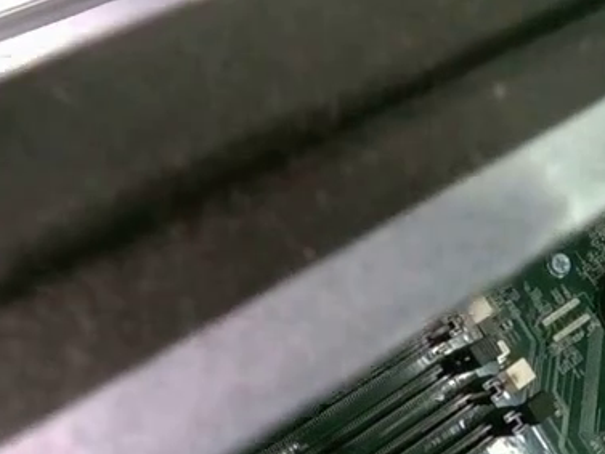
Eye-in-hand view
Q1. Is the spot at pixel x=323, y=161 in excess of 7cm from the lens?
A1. No

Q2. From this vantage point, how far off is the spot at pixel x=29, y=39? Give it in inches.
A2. About 8.7in

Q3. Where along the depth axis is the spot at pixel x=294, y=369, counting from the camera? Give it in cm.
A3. About 2.7cm

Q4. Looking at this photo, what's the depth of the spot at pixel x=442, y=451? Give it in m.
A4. About 0.168m

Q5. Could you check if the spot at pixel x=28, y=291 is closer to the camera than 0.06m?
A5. Yes

